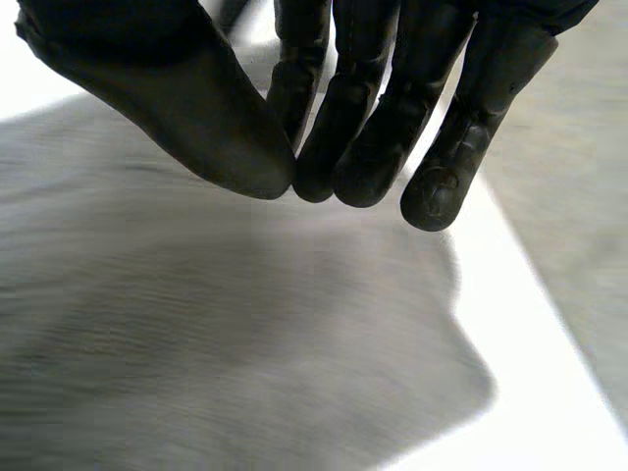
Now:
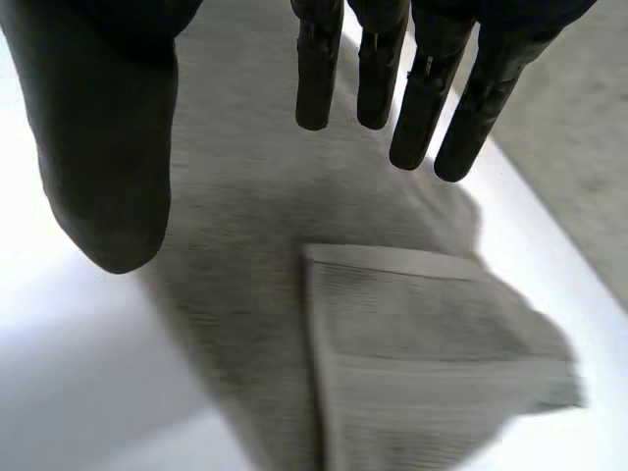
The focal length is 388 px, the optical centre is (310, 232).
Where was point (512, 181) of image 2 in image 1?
[567, 353]
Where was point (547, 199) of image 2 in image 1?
[602, 380]
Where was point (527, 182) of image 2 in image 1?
[581, 353]
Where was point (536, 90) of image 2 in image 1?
[603, 259]
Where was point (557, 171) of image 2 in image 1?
[619, 352]
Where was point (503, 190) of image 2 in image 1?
[559, 370]
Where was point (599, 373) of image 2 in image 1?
out of view
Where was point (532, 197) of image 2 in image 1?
[586, 375]
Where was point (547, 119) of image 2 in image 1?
[613, 292]
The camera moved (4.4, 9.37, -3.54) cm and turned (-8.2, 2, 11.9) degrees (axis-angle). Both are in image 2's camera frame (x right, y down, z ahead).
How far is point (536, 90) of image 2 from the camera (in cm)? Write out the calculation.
In image 1: (603, 259)
Lens distortion: small
Corrected for the turn = (603, 259) rotated by (8.2, -2, -11.9) degrees = (579, 145)
Disparity in y = 145 − 90 = 55 px
Pixels from centre = 145 − 232 = -87 px
Depth = (focal length × move down − pixels from centre × move ahead) ÷ disparity = (388 × 9.37 − (-87) × (-3.54)) ÷ 55 = (3635.56 − 307.98) ÷ 55 = 3327.58 ÷ 55 = 60.5 cm
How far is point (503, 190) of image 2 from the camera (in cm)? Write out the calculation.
In image 1: (559, 370)
Lens distortion: small
Corrected for the turn = (559, 370) rotated by (8.2, -2, -11.9) degrees = (550, 259)
Disparity in y = 259 − 190 = 69 px
Pixels from centre = 259 − 232 = 27 px
Depth = (focal length × move down − pixels from centre × move ahead) ÷ disparity = (388 × 9.37 − 27 × (-3.54)) ÷ 69 = (3635.56 − (-95.58)) ÷ 69 = 3731.14 ÷ 69 = 54.1 cm
